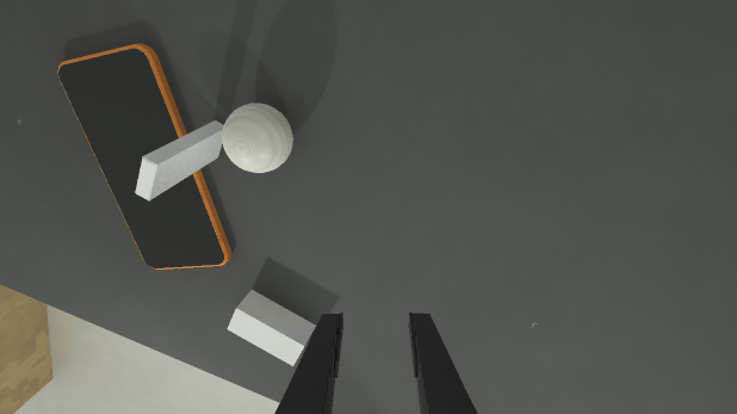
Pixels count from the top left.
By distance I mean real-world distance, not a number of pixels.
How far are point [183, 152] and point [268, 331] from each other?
14.4 cm

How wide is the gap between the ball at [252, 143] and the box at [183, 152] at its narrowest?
1.1 cm

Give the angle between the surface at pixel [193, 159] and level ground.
90°

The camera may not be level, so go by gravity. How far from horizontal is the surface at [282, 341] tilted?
1°

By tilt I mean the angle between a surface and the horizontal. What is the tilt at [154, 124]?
0°

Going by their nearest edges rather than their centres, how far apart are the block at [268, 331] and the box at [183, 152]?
10.4 cm

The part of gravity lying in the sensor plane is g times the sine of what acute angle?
30°

